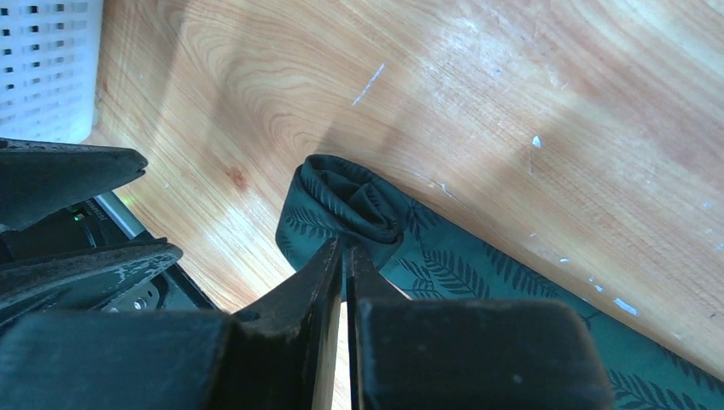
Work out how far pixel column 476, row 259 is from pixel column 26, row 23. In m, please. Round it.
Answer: 0.25 m
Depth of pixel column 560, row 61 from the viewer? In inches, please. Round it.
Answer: 5 in
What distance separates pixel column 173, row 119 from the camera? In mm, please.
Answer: 231 mm
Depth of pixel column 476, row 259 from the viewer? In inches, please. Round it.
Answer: 6 in
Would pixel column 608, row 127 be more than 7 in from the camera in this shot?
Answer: no
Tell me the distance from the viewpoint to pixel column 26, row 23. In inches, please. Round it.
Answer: 7 in
